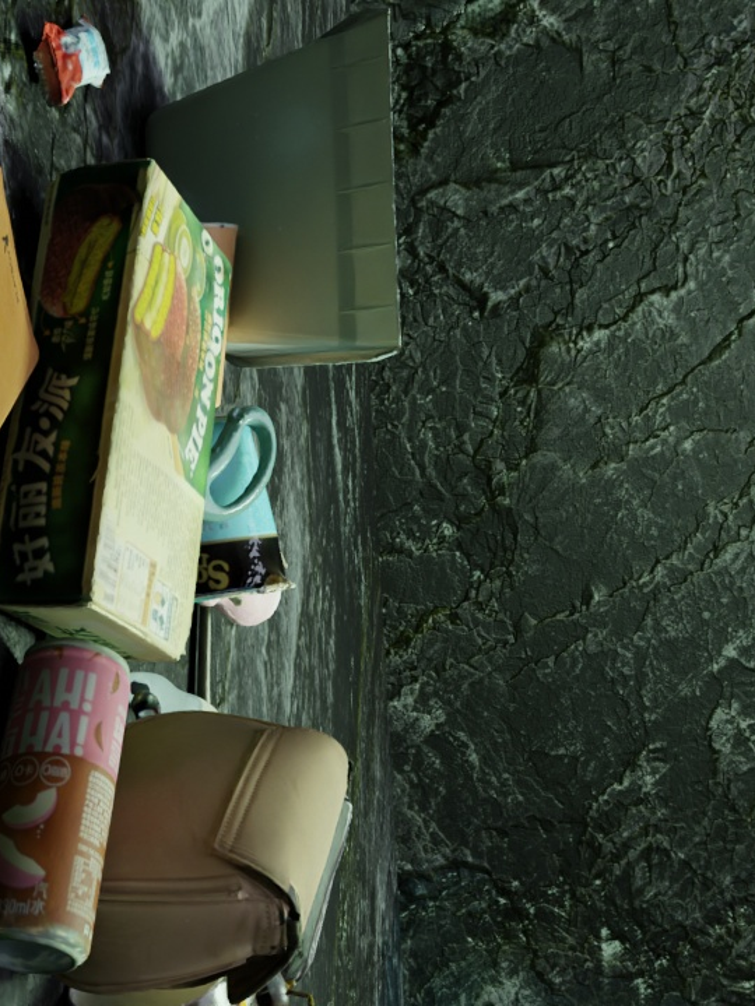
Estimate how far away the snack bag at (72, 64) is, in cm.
72.6
